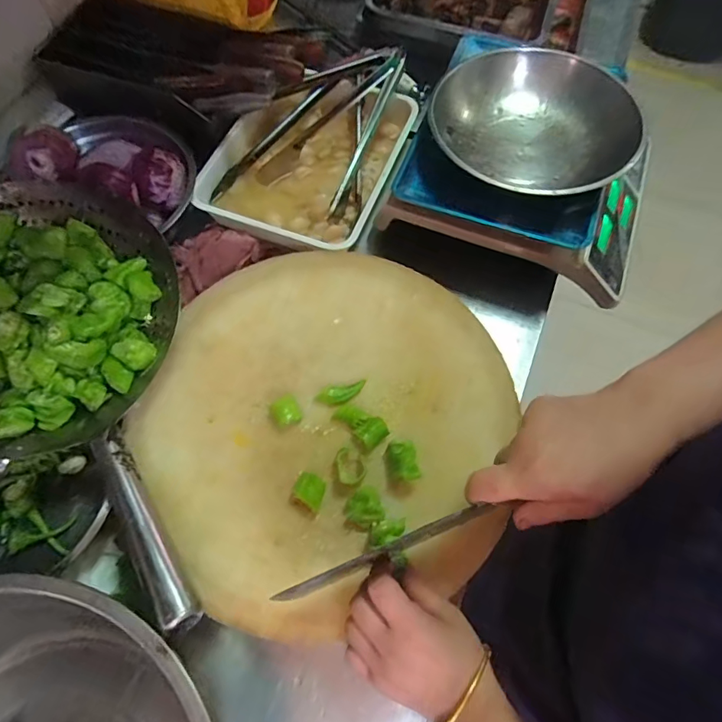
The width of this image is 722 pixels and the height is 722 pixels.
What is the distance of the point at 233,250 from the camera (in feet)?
1.972

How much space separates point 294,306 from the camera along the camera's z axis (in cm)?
54.5

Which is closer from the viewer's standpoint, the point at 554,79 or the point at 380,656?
the point at 380,656

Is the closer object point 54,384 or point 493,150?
point 54,384

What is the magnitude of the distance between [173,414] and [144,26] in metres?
0.595

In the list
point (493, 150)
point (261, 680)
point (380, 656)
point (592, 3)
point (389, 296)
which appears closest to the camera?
point (380, 656)

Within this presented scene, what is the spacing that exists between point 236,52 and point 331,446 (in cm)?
56.0

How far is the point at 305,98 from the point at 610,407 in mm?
618

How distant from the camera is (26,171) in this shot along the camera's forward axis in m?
0.545

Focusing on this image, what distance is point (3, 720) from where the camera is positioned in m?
0.423

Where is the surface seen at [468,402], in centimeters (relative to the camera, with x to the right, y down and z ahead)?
(11.8, 4.5, 50.4)

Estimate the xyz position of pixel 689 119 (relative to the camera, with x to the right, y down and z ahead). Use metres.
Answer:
(1.207, -0.888, 1.687)

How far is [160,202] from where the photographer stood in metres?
0.573

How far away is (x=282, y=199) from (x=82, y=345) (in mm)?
339

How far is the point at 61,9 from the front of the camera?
662 mm

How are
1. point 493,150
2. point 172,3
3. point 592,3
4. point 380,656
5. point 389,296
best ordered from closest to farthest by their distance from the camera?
point 380,656 < point 389,296 < point 493,150 < point 172,3 < point 592,3

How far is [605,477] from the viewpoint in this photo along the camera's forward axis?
30.3 centimetres

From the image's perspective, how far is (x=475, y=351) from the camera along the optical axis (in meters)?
0.508

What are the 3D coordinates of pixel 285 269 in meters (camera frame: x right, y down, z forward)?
(-0.090, -0.110, 0.549)

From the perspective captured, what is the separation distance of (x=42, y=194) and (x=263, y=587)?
482mm

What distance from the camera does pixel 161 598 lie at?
0.354 metres

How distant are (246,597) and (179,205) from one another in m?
0.465

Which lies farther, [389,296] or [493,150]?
[493,150]
